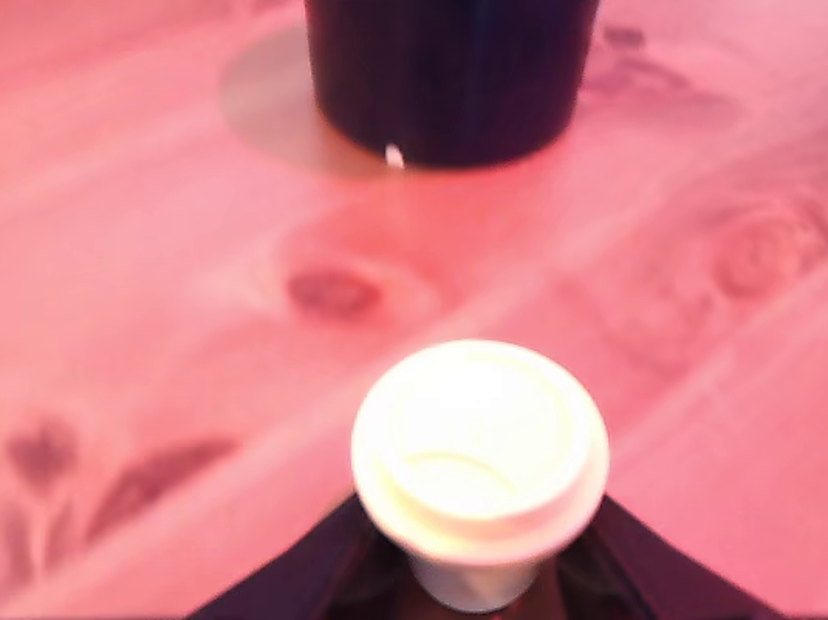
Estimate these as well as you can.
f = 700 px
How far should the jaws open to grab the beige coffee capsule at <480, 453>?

About 3.4 centimetres, judging by the image.

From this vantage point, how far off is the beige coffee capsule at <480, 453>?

Depth: 9.6 centimetres.

